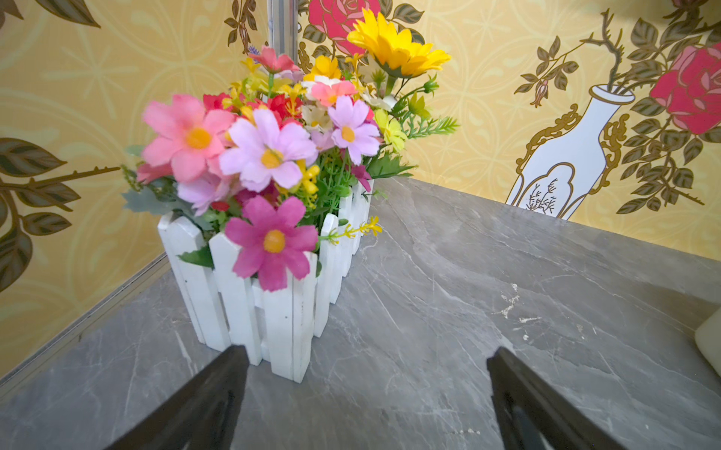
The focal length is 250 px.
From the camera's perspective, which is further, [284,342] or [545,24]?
[545,24]

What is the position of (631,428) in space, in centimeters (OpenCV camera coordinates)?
(21.9, 16.0, 20.3)

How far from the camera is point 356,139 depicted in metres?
0.135

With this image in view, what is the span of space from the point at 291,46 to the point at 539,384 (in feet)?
1.724

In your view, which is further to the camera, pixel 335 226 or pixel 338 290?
pixel 338 290

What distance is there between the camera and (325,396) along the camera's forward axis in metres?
0.188

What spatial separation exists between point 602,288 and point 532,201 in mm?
204

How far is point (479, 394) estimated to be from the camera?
20.6 cm

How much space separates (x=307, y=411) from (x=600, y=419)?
0.236 meters

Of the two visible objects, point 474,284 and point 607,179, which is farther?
point 607,179

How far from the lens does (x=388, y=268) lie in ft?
0.991

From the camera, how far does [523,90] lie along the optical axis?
416mm

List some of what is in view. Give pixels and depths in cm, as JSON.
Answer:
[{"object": "white picket planter", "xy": [272, 323], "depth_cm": 15.9}]

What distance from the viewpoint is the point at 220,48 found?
33.7 centimetres

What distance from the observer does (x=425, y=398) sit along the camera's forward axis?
0.648 ft

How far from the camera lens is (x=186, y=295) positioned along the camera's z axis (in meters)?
0.171

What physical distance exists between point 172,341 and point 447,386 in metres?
0.225

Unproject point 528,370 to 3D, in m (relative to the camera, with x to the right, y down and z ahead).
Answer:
(0.054, 0.046, 0.080)
